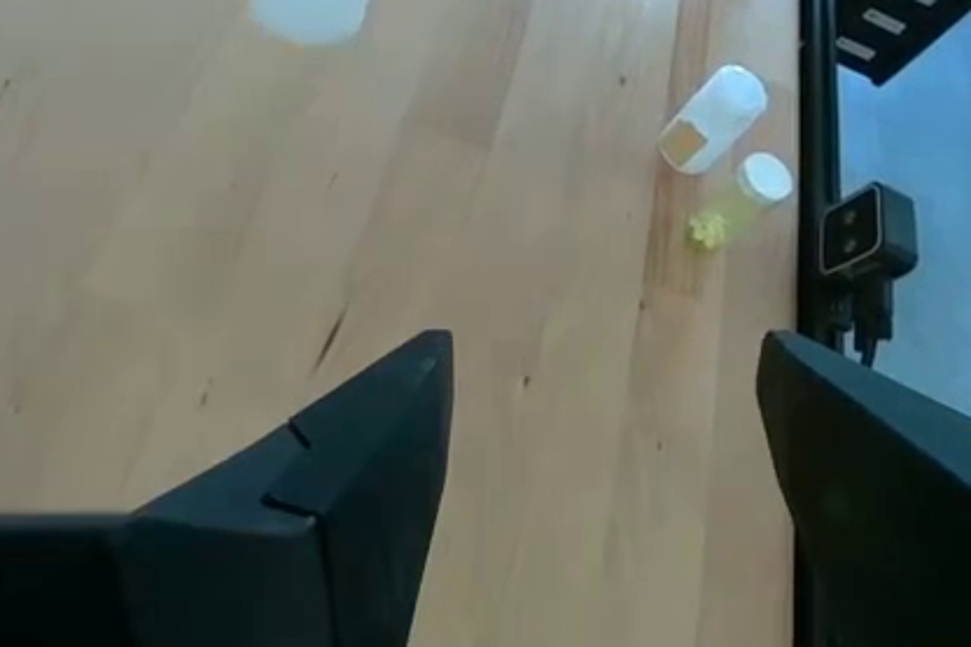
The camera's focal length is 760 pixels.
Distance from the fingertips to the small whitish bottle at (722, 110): 30.9cm.
